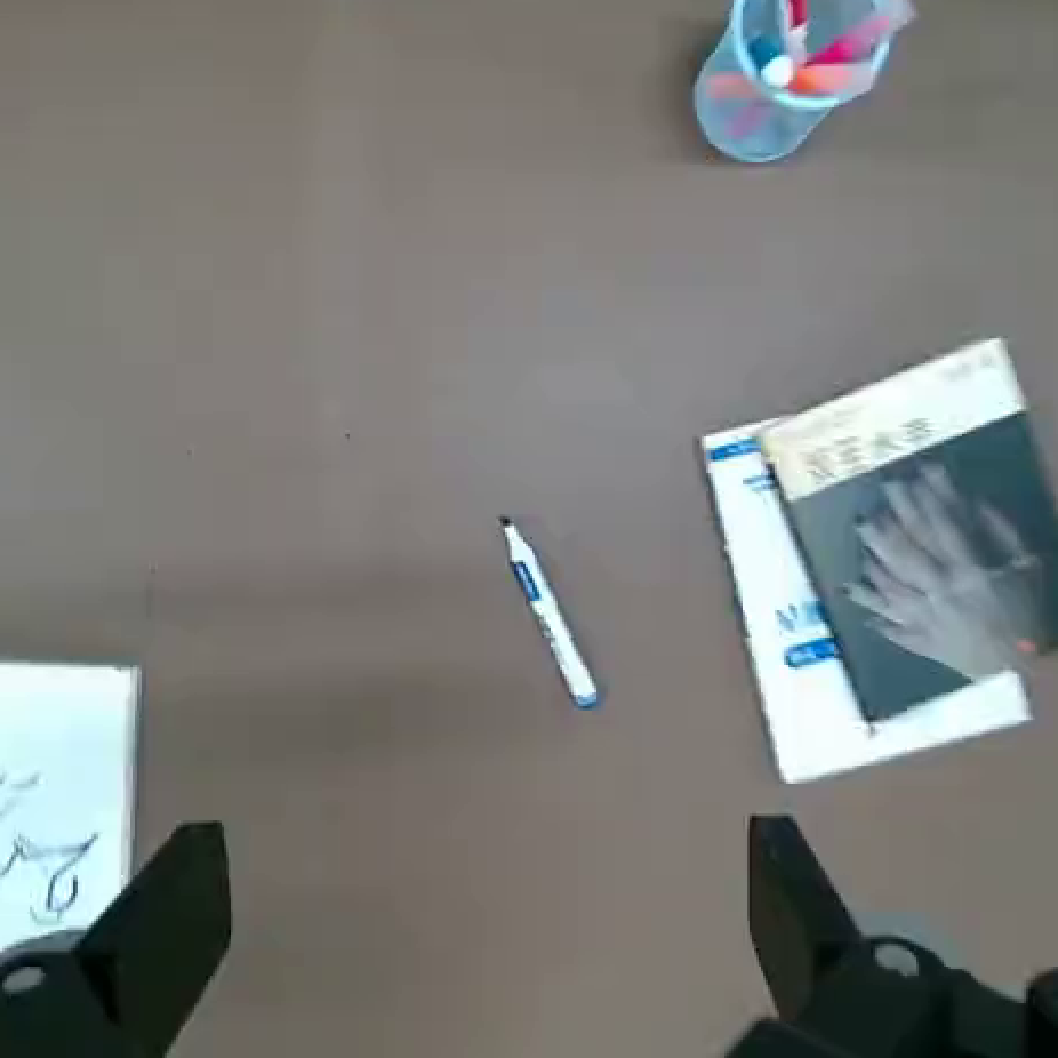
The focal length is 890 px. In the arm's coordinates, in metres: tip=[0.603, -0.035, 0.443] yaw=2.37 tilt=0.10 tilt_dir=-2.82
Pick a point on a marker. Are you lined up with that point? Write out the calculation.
Marker: at (524, 560)
Spot straight below the gripper: (504, 579)
Error right in the picture ~ 0.013 m
Error up in the picture ~ 0.013 m
Picture right, in the arm's axes = (cos(yaw), sin(yaw)) = (cos(2.37), sin(2.37)) = (-0.717, 0.697)
Picture up, in the arm's axes = (-sin(yaw), cos(yaw)) = (-0.697, -0.717)
Move = error right * picture right + error up * picture up = 0.013 * (-0.717, 0.697) + 0.013 * (-0.697, -0.717) = (-0.018, 0.000) m
Goal = tip + move = (0.603, -0.035) + (-0.018, 0.000) = (0.585, -0.035) m
Distance to move = sqrt((-0.018)**2 + 0.000**2) = 0.018 m
Lined up (within 0.02 m)? 0.018 < 0.02, so yes
